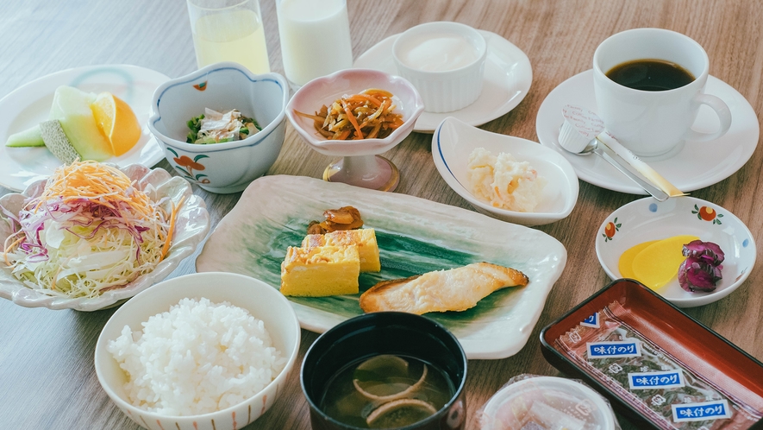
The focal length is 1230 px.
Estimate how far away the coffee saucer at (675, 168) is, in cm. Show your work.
Opposite edges: (535, 127), (759, 139)
Actual size ≈ 17.3 cm
Size in the image = √((759 - 535)² + (139 - 127)²) = 224 px
Distance from the camera = focal length · actual size / size in the image = 1230 · 17.3 / 224 = 95.0 cm
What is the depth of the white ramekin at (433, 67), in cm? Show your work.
Opposite edges: (392, 50), (487, 50)
Actual size ≈ 7.7 cm
Size in the image = 487 - 392 = 95 px
Distance from the camera = focal length · actual size / size in the image = 1230 · 7.7 / 95 = 99.7 cm
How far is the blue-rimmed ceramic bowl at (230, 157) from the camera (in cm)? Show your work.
Opposite edges: (148, 125), (285, 125)
Actual size ≈ 10.8 cm
Size in the image = 285 - 148 = 137 px
Distance from the camera = focal length · actual size / size in the image = 1230 · 10.8 / 137 = 97.0 cm
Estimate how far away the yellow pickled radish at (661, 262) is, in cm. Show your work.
Opposite edges: (687, 235), (654, 290)
Actual size ≈ 4.5 cm
Size in the image = √((687 - 654)² + (290 - 235)²) = 64 px
Distance from the camera = focal length · actual size / size in the image = 1230 · 4.5 / 64 = 86.5 cm
